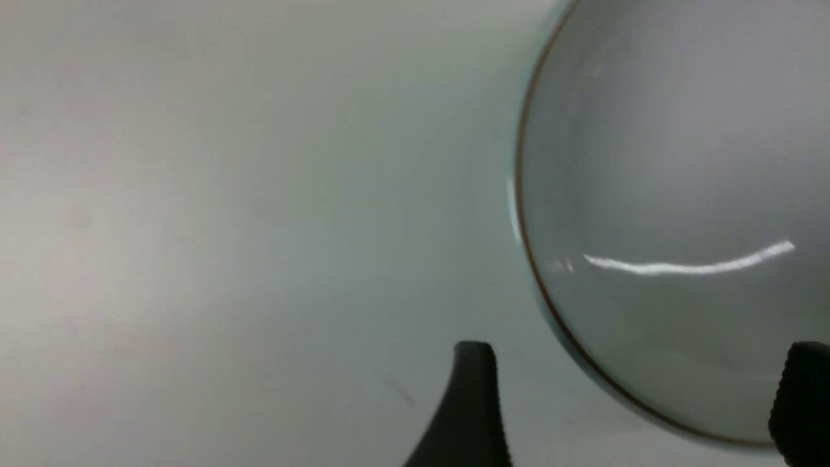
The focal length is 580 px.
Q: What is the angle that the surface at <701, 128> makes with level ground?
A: 0°
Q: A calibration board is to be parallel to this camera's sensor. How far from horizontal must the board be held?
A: 5°
